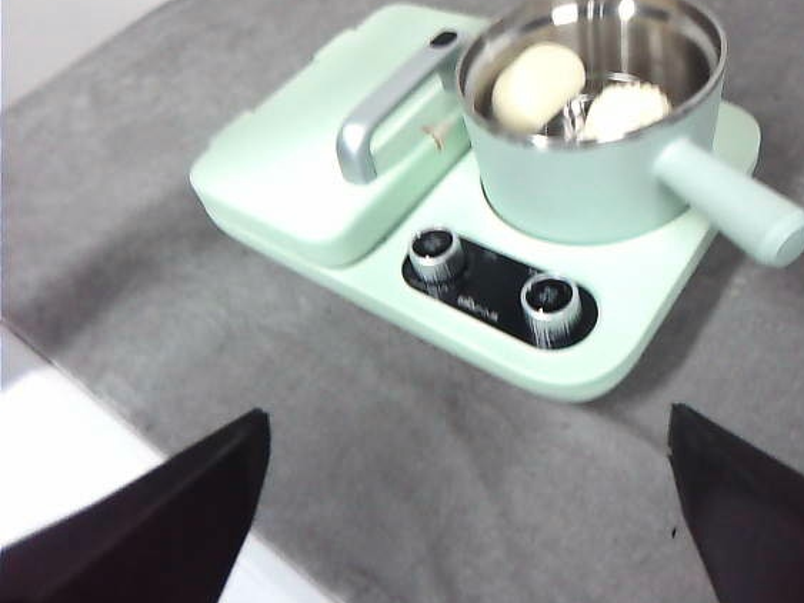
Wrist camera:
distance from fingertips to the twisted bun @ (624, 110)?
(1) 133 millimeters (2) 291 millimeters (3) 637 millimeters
2
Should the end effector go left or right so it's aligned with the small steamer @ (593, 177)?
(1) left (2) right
2
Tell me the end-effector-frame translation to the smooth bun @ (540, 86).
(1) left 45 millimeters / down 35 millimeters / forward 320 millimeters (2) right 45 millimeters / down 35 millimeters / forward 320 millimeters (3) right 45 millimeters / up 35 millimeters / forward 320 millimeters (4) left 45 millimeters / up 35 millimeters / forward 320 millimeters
3
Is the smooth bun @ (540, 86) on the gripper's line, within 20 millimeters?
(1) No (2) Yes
1
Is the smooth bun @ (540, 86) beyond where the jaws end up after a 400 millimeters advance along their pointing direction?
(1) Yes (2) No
2
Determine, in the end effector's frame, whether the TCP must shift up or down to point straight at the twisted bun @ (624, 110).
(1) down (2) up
2
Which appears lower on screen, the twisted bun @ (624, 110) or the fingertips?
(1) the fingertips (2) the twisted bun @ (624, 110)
1
